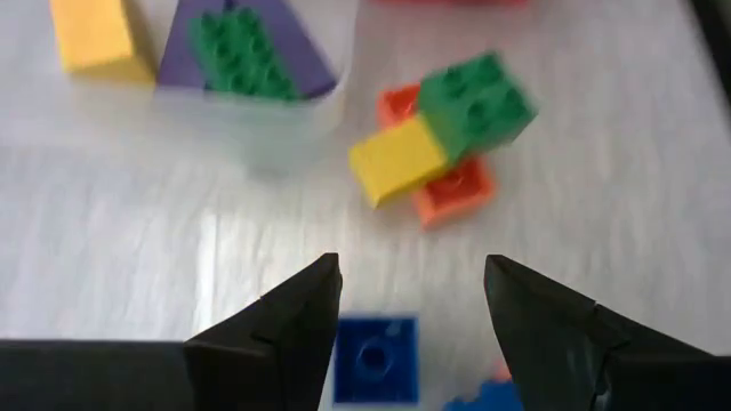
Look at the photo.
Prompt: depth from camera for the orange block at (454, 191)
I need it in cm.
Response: 16.9 centimeters

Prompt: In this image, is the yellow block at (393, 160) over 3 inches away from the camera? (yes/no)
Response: yes

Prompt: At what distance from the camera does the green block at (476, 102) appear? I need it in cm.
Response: 13.5 centimeters

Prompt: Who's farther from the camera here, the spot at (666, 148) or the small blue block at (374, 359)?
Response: the spot at (666, 148)

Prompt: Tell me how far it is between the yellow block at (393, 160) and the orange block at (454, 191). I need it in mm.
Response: 37 millimeters

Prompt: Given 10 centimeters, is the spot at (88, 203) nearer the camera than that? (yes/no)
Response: no

